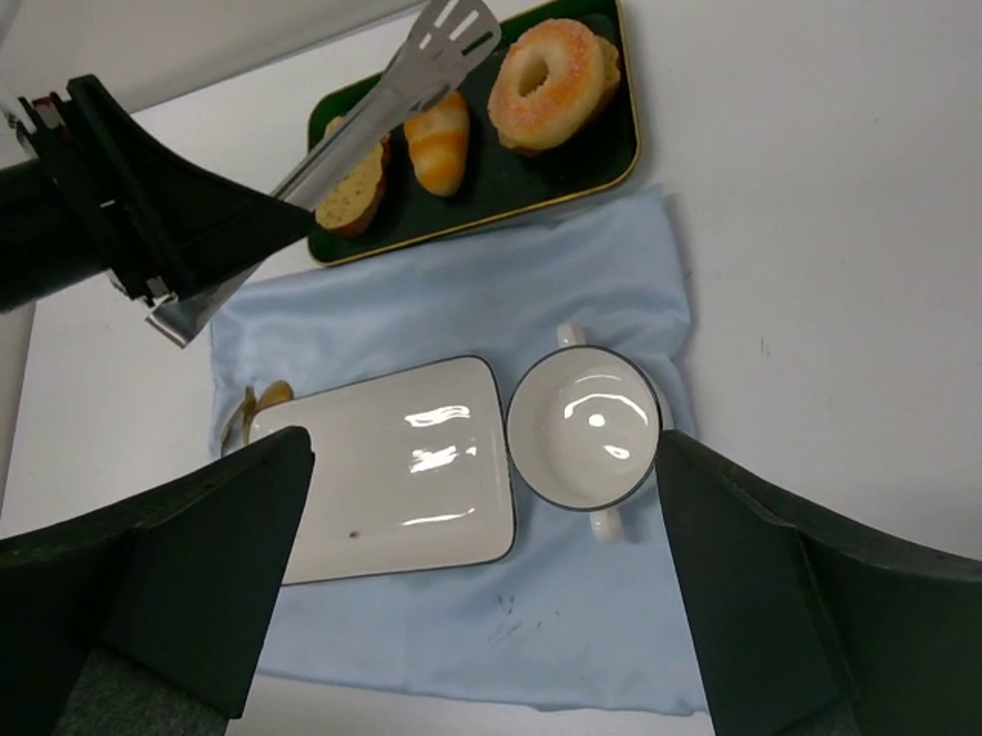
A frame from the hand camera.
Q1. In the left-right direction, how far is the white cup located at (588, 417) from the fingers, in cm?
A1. 6.3 cm right

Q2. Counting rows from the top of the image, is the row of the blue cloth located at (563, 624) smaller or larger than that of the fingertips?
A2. Larger

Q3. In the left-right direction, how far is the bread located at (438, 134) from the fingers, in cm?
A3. 5.3 cm left

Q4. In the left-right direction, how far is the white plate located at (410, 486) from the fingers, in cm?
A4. 6.9 cm left

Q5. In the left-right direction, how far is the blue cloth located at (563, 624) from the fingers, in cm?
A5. 4.7 cm right

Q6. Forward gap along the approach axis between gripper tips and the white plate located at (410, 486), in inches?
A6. Approx. 5.9 in

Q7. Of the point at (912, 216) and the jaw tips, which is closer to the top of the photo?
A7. The point at (912, 216)

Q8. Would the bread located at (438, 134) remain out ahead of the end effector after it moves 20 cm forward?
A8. Yes

